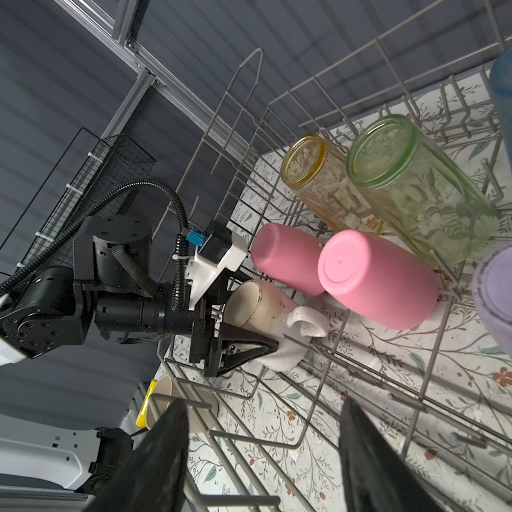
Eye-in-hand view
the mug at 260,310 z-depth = 0.332 m
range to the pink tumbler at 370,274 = 0.239 m
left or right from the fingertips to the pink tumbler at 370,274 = right
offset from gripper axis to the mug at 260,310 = left 0.001 m / down 0.121 m
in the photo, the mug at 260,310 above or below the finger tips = above
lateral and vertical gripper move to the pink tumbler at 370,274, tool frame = right 0.092 m / down 0.038 m
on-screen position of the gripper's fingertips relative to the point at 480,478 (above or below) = above
